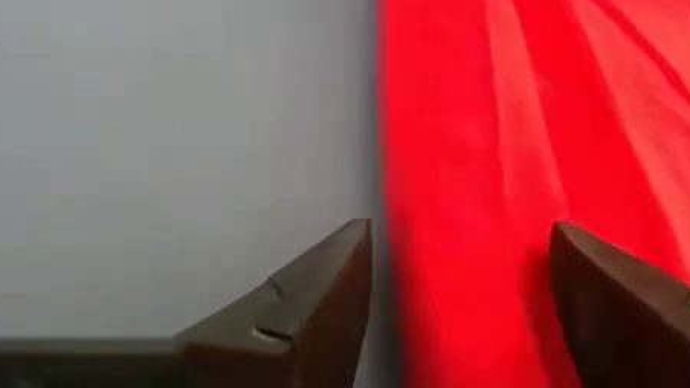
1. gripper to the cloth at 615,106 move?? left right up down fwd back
51 mm right, 16 mm up, 53 mm forward.
